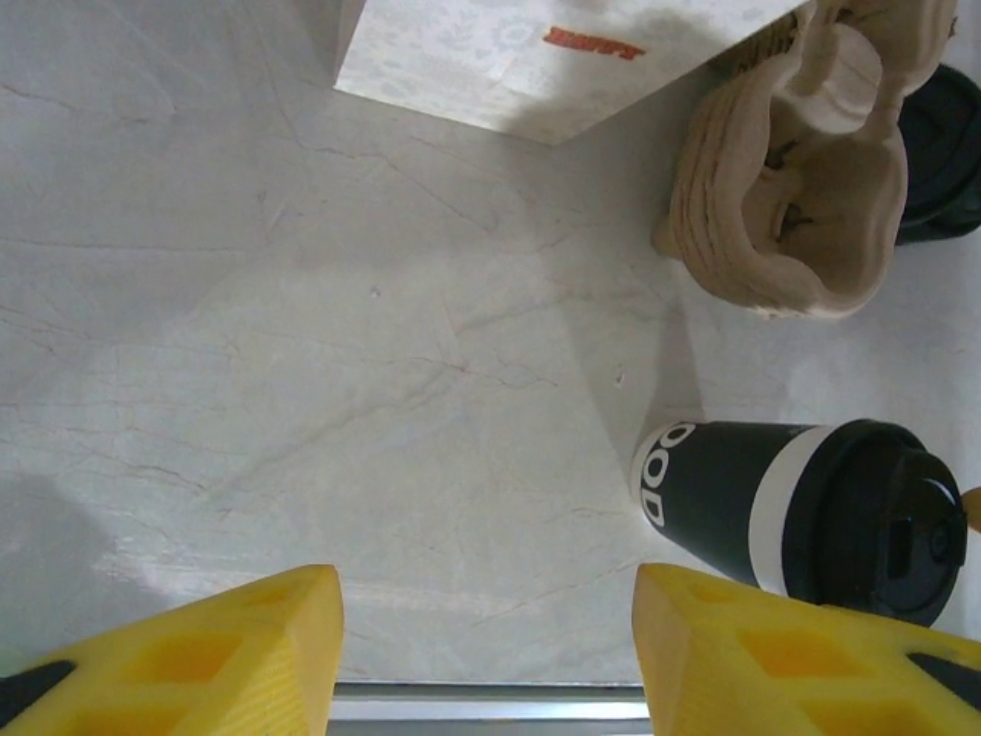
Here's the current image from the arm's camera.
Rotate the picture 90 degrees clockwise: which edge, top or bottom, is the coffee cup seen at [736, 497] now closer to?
bottom

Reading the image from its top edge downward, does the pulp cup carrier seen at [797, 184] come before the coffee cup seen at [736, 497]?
yes

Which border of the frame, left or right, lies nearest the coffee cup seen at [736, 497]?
right

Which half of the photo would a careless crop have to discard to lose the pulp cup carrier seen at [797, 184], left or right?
right

